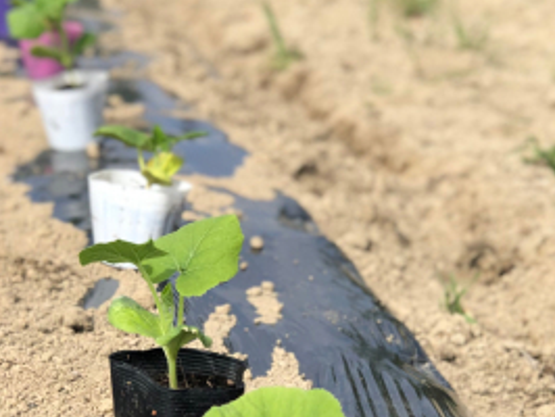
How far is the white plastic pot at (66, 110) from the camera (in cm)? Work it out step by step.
Endpoints: (71, 69), (71, 151)
True span ≈ 30.5 cm
Span in pixels = 151 - 69 = 82 px
Focal length ≈ 1200 px
Distance from the camera = focal length × true span / span in pixels = 1200 × 30.5 / 82 = 446.3 cm
